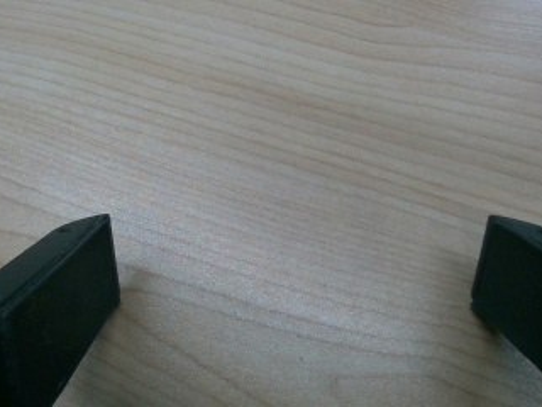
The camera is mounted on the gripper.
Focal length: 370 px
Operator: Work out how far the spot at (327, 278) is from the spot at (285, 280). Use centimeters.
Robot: 1.1
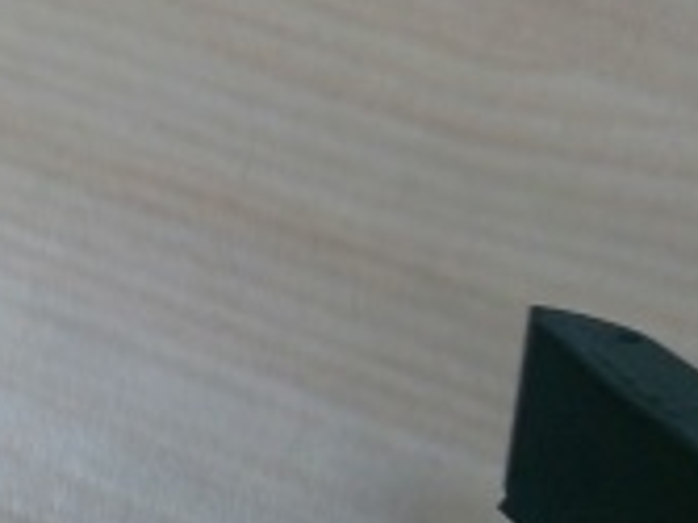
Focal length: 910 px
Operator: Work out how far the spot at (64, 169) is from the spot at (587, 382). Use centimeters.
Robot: 9.3
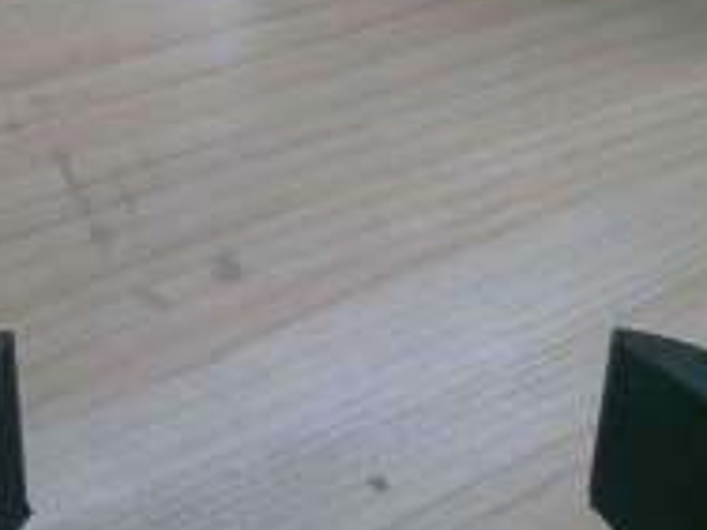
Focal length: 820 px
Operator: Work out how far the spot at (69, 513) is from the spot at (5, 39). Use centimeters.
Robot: 10.8
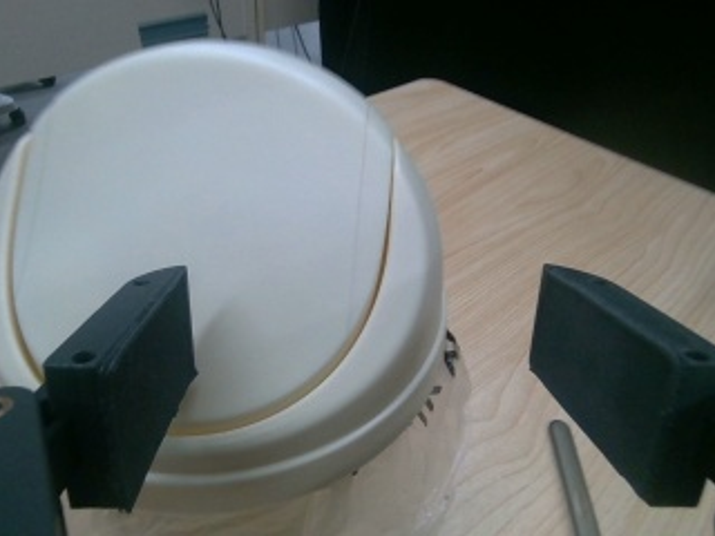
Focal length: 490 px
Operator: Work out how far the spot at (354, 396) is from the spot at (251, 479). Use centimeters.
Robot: 2.9
